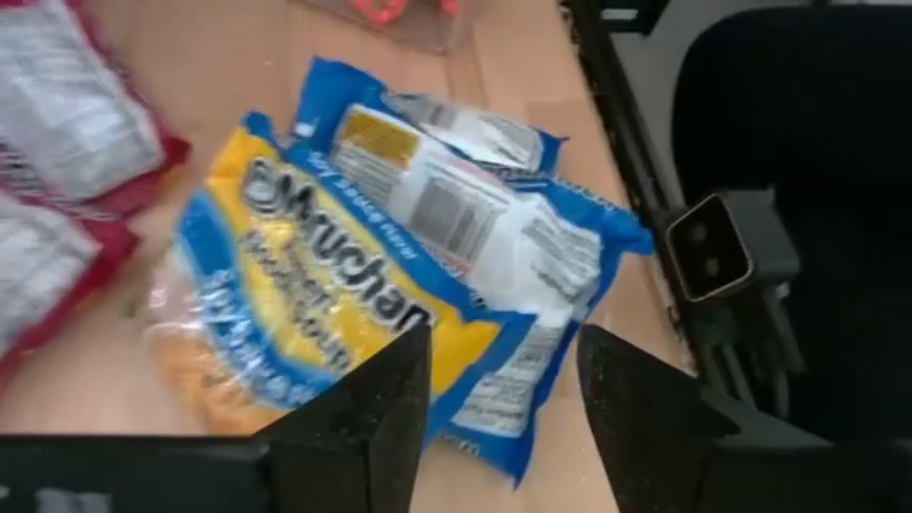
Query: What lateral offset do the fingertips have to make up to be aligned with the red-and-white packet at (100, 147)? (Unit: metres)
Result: 0.181 metres left
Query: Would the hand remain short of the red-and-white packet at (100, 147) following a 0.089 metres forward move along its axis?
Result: yes
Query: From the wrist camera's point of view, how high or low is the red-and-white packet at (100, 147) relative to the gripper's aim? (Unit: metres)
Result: 0.032 metres up
